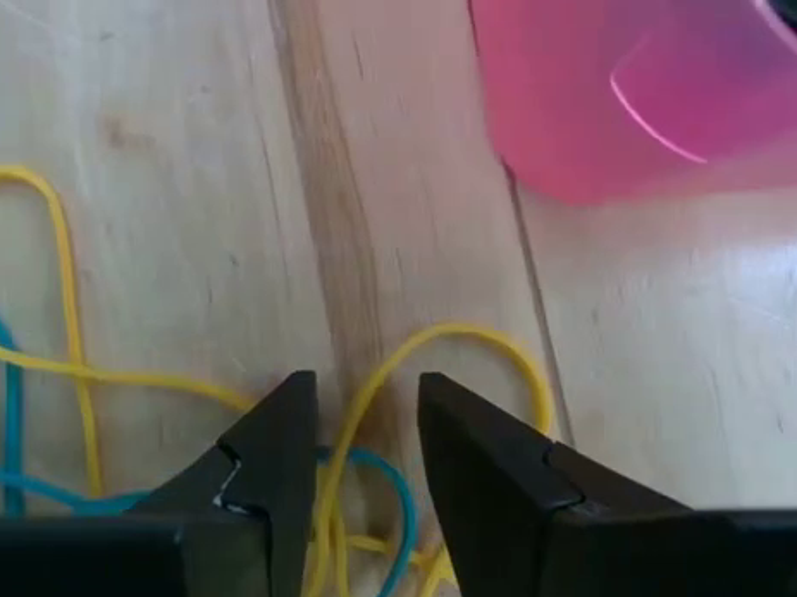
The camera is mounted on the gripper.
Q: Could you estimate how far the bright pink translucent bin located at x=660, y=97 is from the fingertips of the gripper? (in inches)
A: 2.7 in.
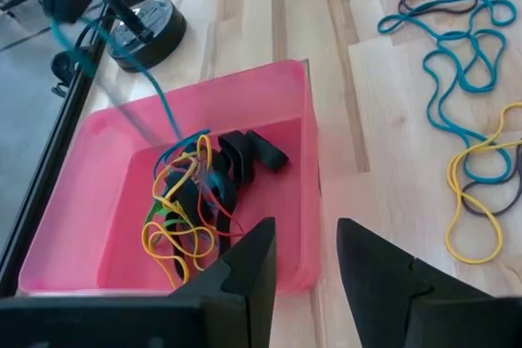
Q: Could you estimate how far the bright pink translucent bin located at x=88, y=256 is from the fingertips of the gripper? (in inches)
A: 11.5 in.
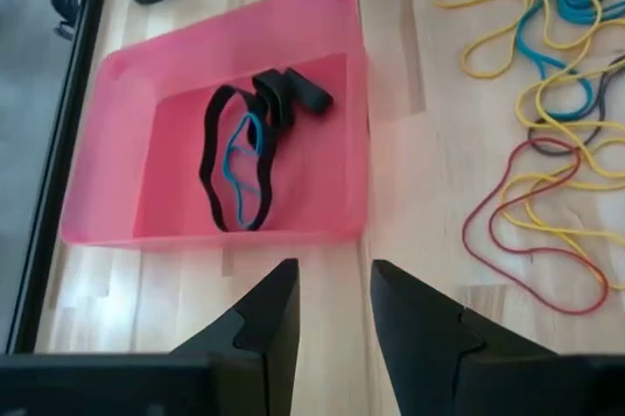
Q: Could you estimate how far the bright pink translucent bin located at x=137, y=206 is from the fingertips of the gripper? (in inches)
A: 12.5 in.
